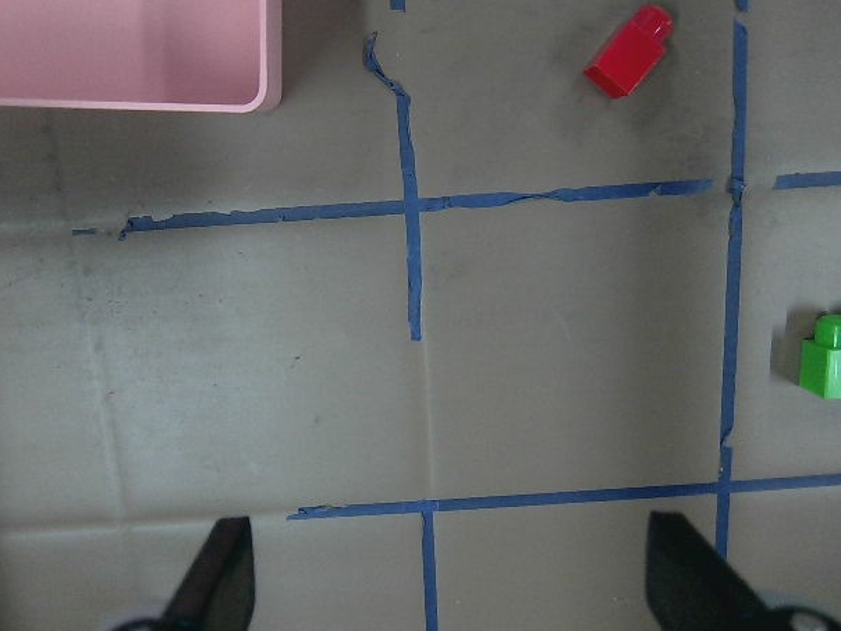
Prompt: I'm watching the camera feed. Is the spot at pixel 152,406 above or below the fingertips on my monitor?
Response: above

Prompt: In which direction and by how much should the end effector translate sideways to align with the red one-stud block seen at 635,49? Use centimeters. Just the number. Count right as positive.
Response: 14.4

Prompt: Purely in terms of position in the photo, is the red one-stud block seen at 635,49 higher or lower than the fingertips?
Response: higher

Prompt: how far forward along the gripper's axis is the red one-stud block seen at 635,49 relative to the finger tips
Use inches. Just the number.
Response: 11.2

